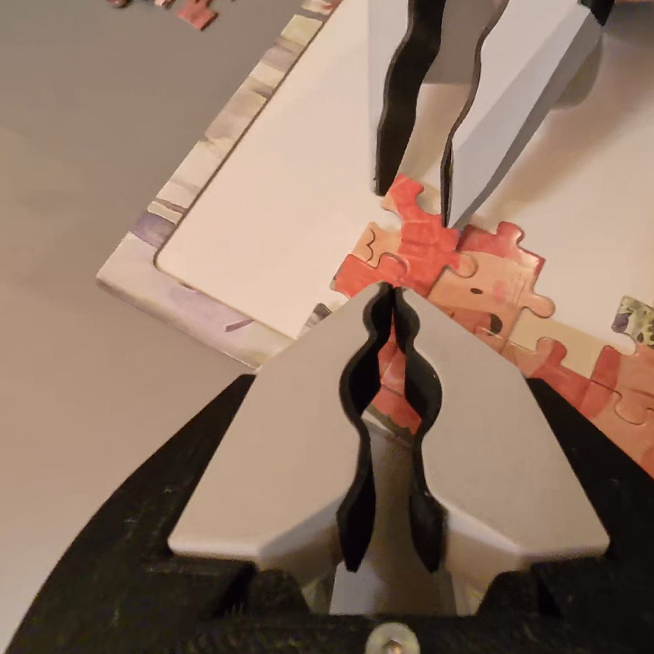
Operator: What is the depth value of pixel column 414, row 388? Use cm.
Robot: 10.7 centimetres
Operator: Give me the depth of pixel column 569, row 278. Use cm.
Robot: 15.4 centimetres
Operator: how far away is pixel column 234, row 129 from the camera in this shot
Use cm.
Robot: 19.2 centimetres
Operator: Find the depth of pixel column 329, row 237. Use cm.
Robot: 17.3 centimetres
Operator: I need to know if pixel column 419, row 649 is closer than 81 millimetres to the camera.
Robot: yes
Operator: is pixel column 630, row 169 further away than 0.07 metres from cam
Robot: yes
